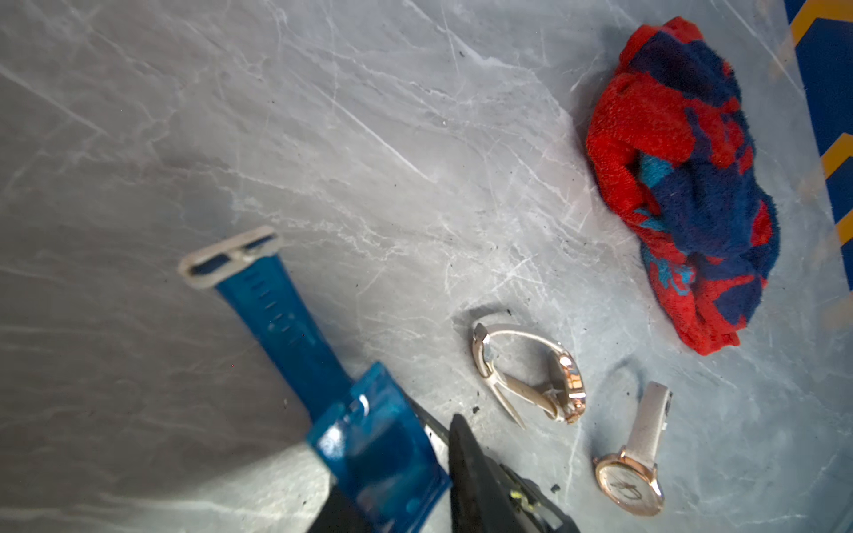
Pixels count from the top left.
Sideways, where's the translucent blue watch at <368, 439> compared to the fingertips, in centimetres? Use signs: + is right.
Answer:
-1.2
